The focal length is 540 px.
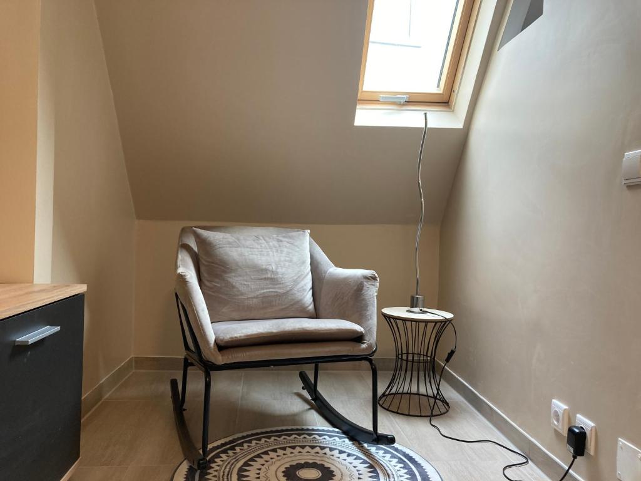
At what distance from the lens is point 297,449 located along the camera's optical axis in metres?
2.00

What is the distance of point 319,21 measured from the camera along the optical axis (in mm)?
2352

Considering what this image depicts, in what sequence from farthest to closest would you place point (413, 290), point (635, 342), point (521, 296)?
1. point (413, 290)
2. point (521, 296)
3. point (635, 342)

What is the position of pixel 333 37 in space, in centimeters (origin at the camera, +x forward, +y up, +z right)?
(240, 91, 6)

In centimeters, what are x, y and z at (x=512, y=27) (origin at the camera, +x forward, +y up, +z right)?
(233, 92, 84)

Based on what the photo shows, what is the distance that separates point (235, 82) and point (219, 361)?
134cm

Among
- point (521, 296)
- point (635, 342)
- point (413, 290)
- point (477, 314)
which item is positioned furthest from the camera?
point (413, 290)

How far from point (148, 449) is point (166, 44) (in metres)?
1.69

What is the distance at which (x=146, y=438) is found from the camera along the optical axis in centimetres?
208

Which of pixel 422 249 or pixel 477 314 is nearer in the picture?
pixel 477 314

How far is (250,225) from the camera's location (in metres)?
3.19

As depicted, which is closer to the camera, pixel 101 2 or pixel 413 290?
pixel 101 2

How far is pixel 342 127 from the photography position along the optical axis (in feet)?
8.99

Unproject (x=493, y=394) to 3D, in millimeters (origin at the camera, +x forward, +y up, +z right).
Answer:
(2363, -677, 763)

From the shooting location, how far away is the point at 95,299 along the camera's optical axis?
242 centimetres

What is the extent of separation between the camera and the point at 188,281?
6.28 ft

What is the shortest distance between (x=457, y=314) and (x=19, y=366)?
2199 mm

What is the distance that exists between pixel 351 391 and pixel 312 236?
94cm

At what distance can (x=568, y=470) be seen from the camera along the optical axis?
1699 millimetres

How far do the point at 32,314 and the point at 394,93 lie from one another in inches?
85.3

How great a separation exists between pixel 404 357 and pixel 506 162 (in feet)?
4.69

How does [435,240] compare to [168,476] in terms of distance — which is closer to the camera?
[168,476]

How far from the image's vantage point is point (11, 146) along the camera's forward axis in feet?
5.27
